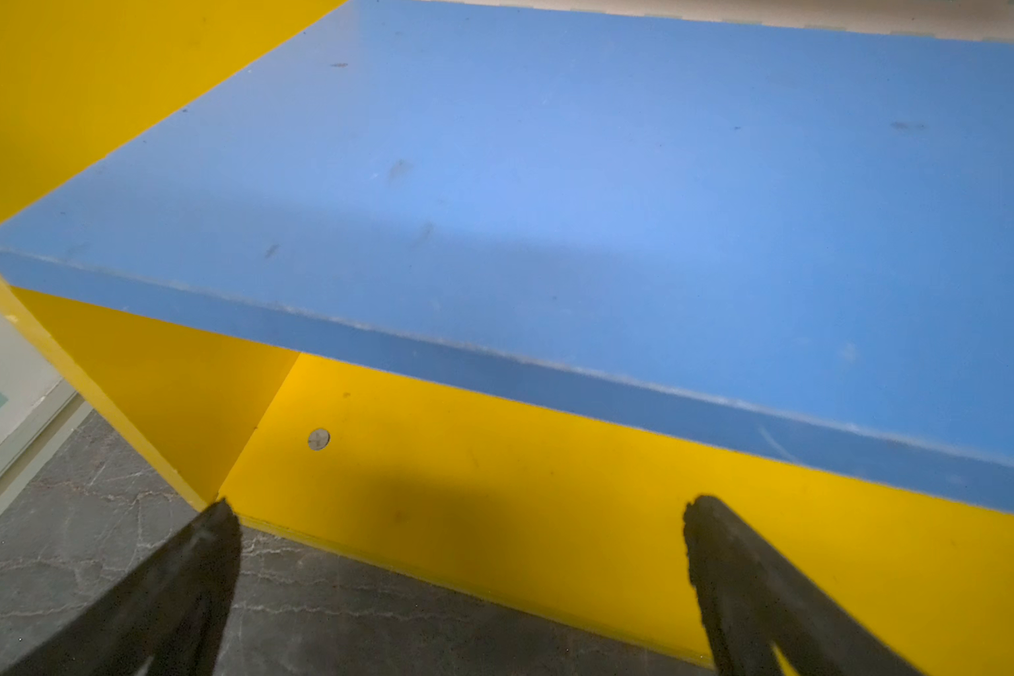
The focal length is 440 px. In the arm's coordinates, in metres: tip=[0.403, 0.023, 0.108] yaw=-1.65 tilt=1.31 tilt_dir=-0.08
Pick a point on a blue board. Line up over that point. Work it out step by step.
Blue board: at (733, 236)
Going straight down, the gripper lands at: (455, 643)
Gap right in the picture ≈ 0.059 m
Gap up in the picture ≈ 0.042 m
Picture right, in the arm's axes = (cos(yaw), sin(yaw)) = (cos(-1.65), sin(-1.65)) = (-0.079, -0.997)
Picture up, in the arm's axes = (-sin(yaw), cos(yaw)) = (0.997, -0.079)
Move = gap right × picture right + gap up × picture up = 0.059 × (-0.079, -0.997) + 0.042 × (0.997, -0.079) = (0.037, -0.062) m
Target = tip + move = (0.403, 0.023) + (0.037, -0.062) = (0.440, -0.039) m
Distance to move = √(0.037² + (-0.062)²) = 0.072 m
Lined up already (within 0.02 m)? 0.072 ≥ 0.02, so no
